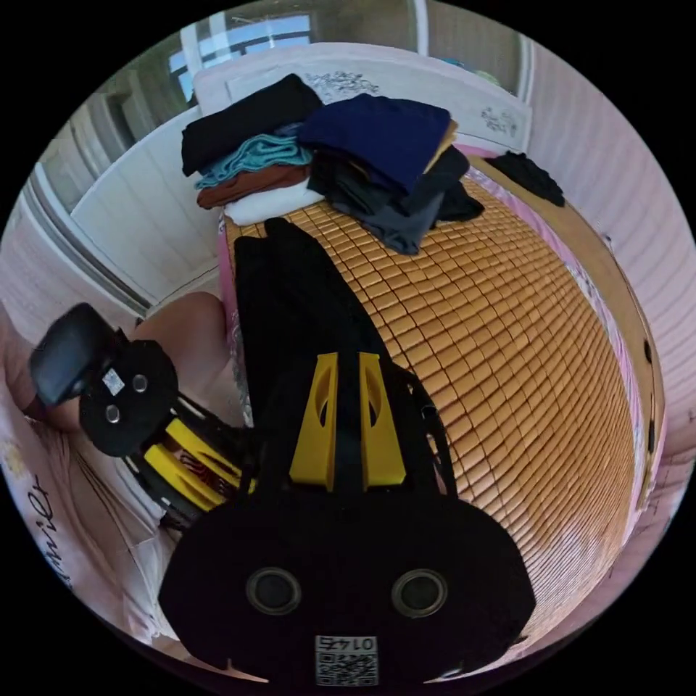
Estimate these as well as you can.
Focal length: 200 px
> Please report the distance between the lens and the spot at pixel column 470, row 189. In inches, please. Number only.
18.4
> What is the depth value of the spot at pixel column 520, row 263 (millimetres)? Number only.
350
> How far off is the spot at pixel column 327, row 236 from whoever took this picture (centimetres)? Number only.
37.2
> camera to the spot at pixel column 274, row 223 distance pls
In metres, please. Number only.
0.378
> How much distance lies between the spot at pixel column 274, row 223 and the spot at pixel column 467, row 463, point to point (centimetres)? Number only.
57.1
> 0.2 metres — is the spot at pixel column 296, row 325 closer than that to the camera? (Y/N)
N
